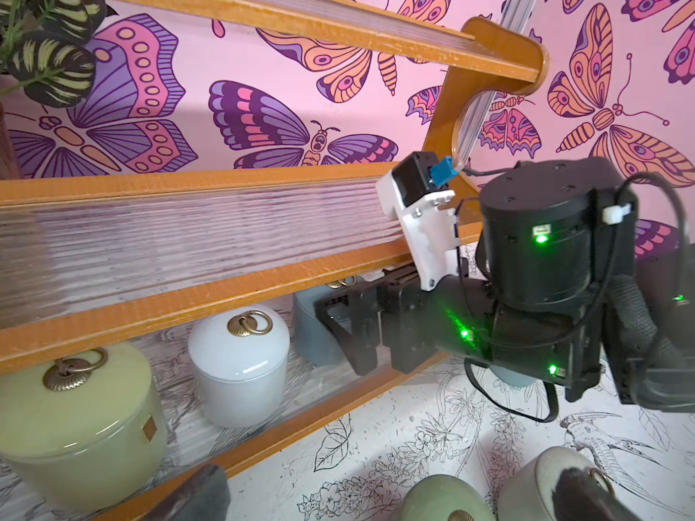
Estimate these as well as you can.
1. How much lateral travel brings the tool tip in line with the white tea canister located at (239, 342)? Use a full sentence.
The TCP must translate sideways to align with the white tea canister located at (239, 342), by 116 millimeters to the left.
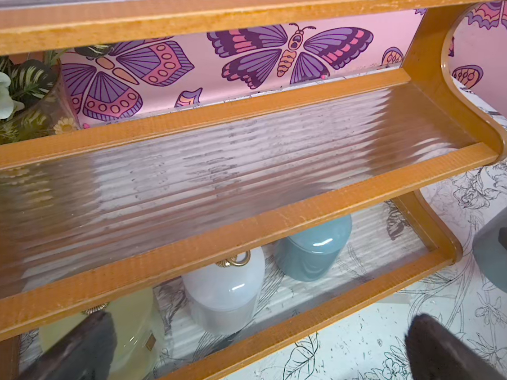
2. How much lateral travel brings the tool tip in line with the white canister located at (224, 286)? Use a full sentence.
The TCP must translate sideways to align with the white canister located at (224, 286), by 32 millimeters to the left.
